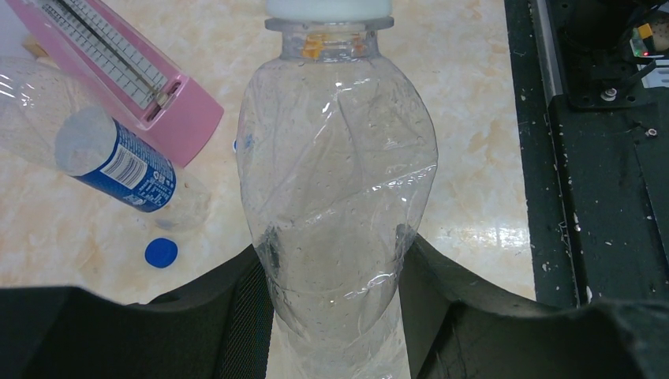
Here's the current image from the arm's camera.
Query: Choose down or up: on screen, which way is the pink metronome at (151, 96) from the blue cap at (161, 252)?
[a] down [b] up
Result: [b]
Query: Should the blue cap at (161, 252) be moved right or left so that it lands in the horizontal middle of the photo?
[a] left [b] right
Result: [b]
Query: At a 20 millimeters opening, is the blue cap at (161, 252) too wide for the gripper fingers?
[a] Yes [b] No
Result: [a]
